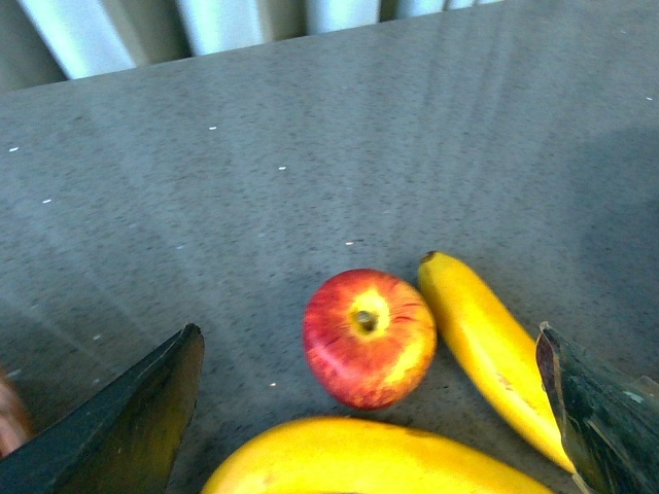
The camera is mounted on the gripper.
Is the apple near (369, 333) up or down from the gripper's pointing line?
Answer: down
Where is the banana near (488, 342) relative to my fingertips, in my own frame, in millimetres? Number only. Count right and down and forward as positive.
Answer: 77, 82, 89
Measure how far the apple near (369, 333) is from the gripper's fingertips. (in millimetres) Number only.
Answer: 101
